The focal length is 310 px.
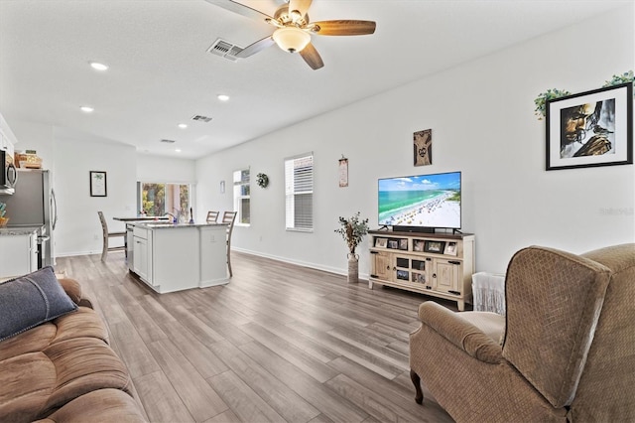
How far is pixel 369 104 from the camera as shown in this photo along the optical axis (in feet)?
15.8

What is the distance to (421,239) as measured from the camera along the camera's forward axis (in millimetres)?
3760

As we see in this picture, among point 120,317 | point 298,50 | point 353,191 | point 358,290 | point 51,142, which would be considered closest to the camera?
point 298,50

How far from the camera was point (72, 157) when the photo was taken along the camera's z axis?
743cm

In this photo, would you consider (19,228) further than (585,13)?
Yes

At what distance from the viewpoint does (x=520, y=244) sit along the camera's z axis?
3287 millimetres

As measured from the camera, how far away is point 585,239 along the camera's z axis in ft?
9.45

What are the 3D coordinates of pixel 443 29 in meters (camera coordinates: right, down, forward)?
(1.21, -1.76, 2.99)

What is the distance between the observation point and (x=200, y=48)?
10.8ft

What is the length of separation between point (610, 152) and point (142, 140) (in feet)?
27.9

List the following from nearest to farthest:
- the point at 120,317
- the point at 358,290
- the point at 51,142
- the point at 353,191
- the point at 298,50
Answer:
the point at 298,50 < the point at 120,317 < the point at 358,290 < the point at 353,191 < the point at 51,142

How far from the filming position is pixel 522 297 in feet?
3.63

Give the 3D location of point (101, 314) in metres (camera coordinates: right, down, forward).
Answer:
(-2.34, 1.12, 3.36)

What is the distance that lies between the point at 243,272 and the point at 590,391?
4994 millimetres

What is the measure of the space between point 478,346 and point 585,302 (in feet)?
1.57

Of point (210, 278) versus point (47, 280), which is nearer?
point (47, 280)

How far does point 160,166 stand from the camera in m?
9.64

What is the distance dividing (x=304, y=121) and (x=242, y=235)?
3.55 m

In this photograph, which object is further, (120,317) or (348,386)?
(120,317)

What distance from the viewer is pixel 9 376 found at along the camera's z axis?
125 cm

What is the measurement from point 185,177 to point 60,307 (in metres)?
8.84

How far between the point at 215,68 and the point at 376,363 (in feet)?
11.9

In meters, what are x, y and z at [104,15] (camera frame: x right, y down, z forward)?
(-1.87, -1.72, 2.72)
